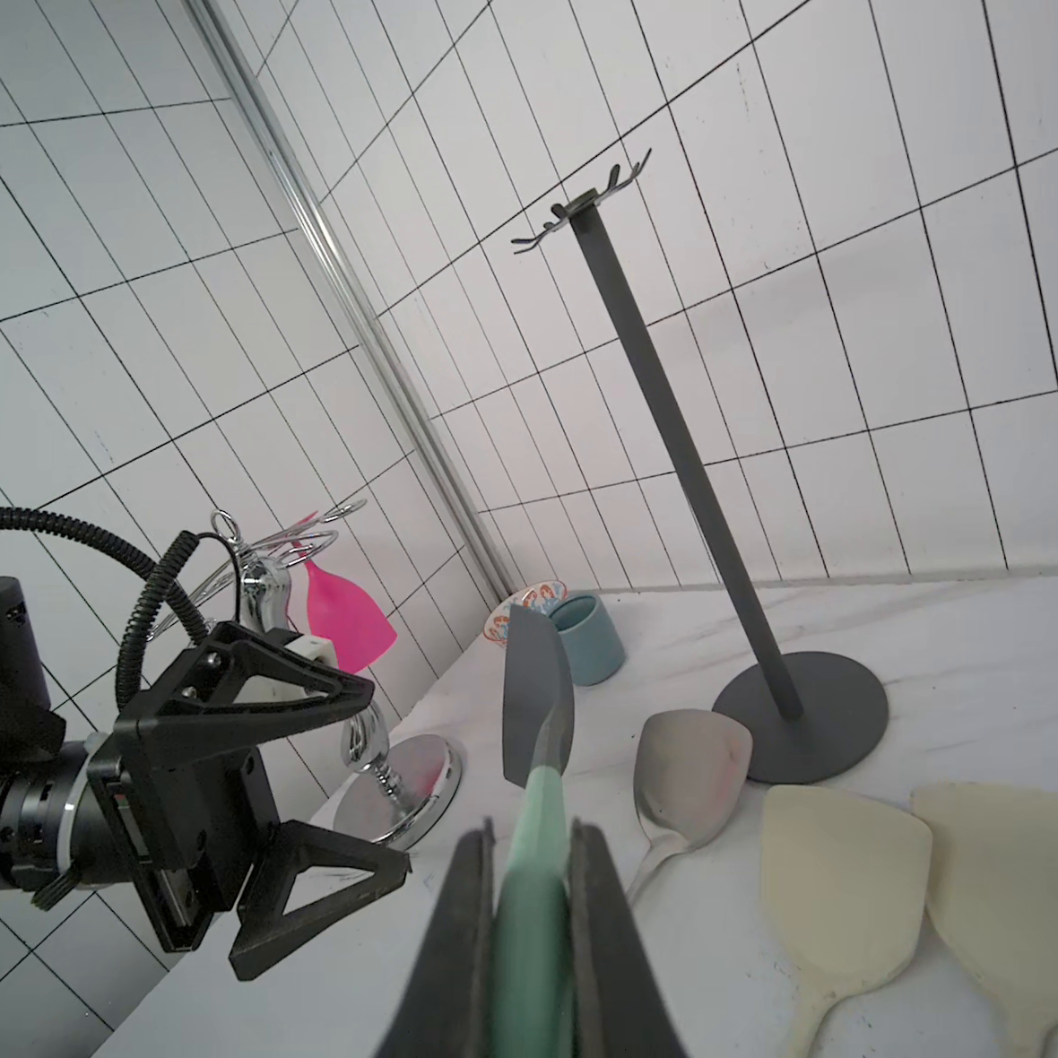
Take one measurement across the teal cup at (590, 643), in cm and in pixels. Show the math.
Real span ~ 9.7 cm
Edges: (573, 594), (603, 679)
Span in pixels = sqrt((603 - 573)**2 + (679 - 594)**2) = 90 px
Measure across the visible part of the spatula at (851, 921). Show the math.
Real span ~ 8.0 cm
Edges: (771, 921), (920, 921)
Span in pixels = 920 - 771 = 149 px
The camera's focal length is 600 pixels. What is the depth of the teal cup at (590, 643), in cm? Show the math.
Distance = focal length * real span / span in pixels = 600 * 9.7 / 90 = 64.7 cm
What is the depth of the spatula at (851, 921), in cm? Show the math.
Distance = focal length * real span / span in pixels = 600 * 8.0 / 149 = 32.2 cm
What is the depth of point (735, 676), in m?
0.566
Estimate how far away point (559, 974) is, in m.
0.073
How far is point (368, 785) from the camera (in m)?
0.681
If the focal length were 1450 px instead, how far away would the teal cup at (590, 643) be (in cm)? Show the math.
Distance = focal length * real span / span in pixels = 1450 * 9.7 / 90 = 156.3 cm
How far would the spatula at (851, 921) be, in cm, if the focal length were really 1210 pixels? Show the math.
Distance = focal length * real span / span in pixels = 1210 * 8.0 / 149 = 65.0 cm
